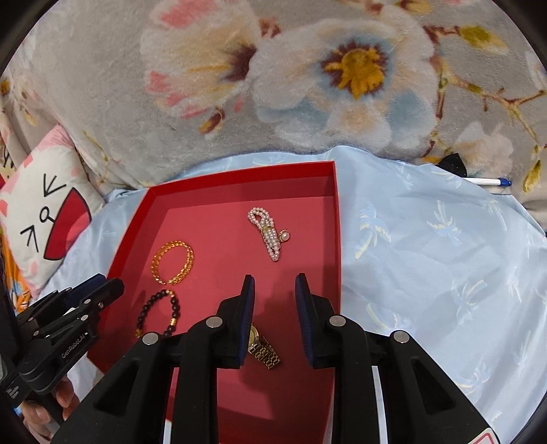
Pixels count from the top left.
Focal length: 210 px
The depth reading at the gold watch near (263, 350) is 151 mm.
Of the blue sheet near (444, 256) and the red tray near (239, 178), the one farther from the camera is the red tray.
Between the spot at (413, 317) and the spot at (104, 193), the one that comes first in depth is the spot at (413, 317).
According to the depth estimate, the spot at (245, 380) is 143 mm from the camera.
